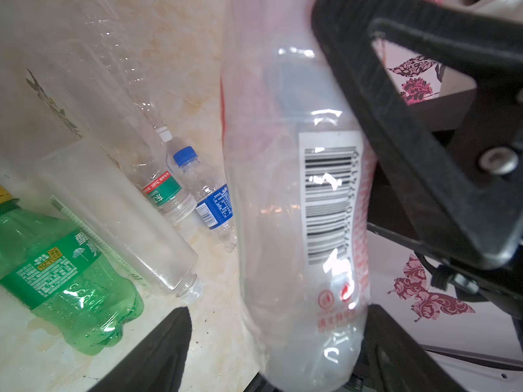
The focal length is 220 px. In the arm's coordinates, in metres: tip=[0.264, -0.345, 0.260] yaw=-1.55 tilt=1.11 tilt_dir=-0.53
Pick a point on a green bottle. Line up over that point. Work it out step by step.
Green bottle: pixel (51, 267)
Where the gripper would land: (273, 321)
Error right in the image ≈ -0.061 m
Error up in the image ≈ 0.028 m
Image right, in the arm's axes = (cos(yaw), sin(yaw)) = (cos(-1.55), sin(-1.55)) = (0.021, -1.000)
Image up, in the arm's axes = (-sin(yaw), cos(yaw)) = (1.000, 0.021)
Move = error right * image right + error up * image up = -0.061 * (0.021, -1.000) + 0.028 * (1.000, 0.021) = (0.027, 0.062) m
New position = tip + move = (0.264, -0.345) + (0.027, 0.062) = (0.291, -0.283) m
Distance to move = sqrt(0.027^2 + 0.062^2) = 0.068 m
Lined up before moving (within 0.02 m)? 0.068 >= 0.02, so no
